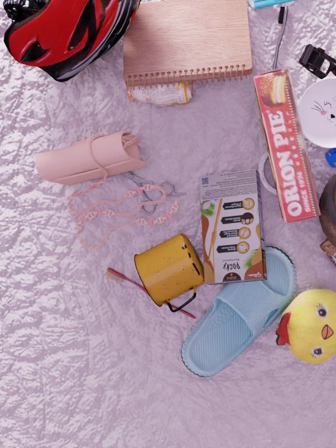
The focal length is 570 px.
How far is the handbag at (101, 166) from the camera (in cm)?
95.6
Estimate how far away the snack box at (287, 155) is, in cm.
93.5
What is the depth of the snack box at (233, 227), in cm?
97.5
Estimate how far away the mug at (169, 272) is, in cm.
98.0
